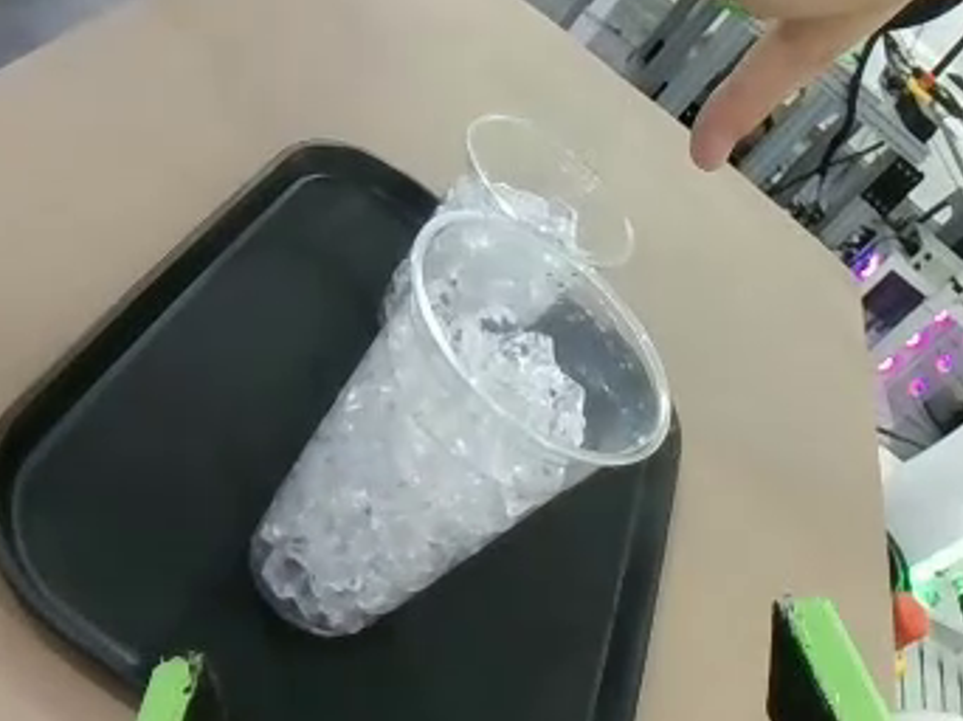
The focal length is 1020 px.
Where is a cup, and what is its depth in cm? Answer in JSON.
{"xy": [468, 437], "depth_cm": 27.4}
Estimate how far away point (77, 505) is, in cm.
33.5
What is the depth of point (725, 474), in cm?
58.6
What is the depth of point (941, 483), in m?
0.834
